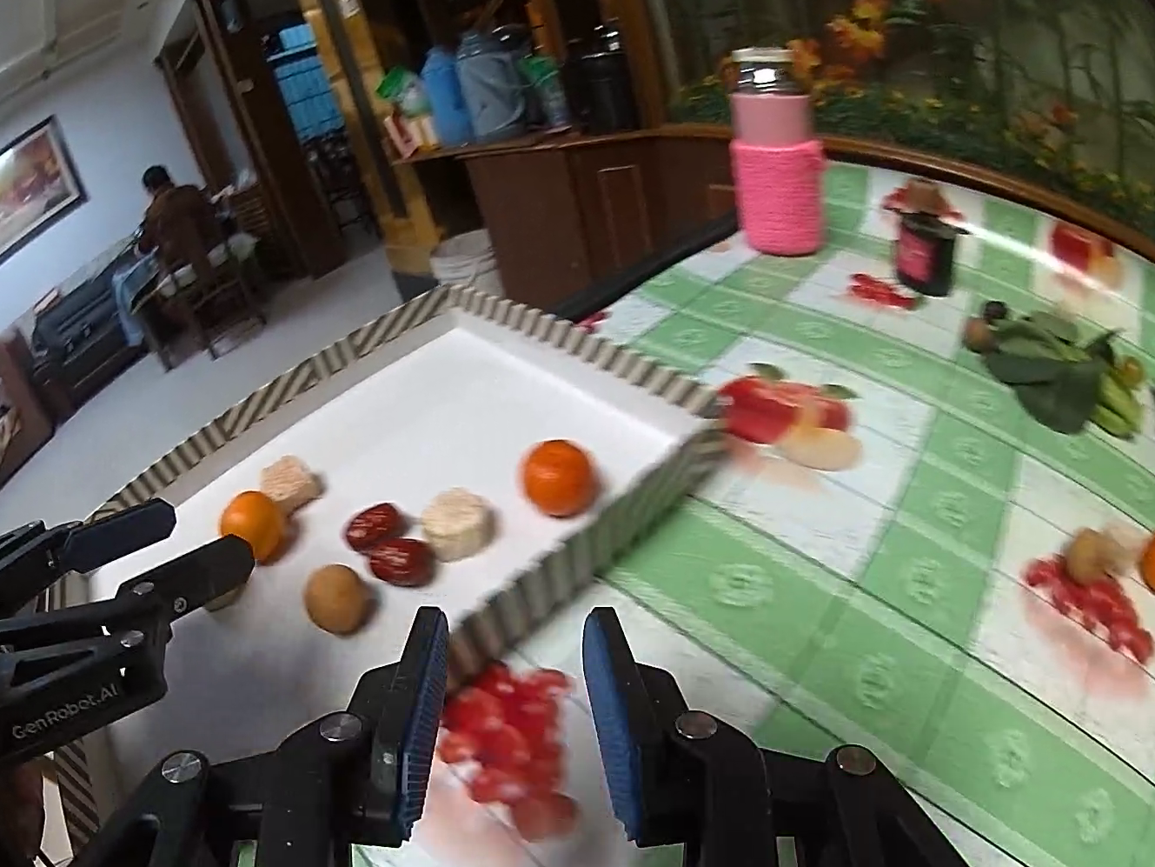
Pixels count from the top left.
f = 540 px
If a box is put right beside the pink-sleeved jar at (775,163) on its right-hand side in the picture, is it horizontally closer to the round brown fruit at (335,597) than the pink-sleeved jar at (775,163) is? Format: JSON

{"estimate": "no"}

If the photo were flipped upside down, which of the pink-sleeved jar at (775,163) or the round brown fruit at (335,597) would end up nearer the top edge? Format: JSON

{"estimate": "the round brown fruit"}

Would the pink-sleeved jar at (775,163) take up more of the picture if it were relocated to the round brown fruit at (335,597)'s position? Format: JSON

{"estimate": "yes"}

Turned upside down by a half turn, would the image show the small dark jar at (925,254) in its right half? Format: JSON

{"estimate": "no"}

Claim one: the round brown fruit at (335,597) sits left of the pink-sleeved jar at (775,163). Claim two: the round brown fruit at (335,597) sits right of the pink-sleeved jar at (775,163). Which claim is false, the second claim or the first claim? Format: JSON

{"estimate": "the second claim"}

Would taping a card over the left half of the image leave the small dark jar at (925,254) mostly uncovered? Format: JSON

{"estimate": "yes"}

